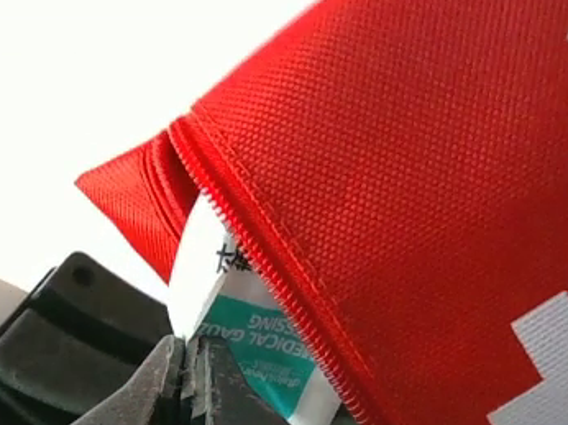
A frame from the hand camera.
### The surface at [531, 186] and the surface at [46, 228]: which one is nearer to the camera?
surface at [531, 186]

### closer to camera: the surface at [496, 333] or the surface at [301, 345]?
surface at [496, 333]

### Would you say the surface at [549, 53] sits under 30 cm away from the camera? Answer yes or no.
Yes

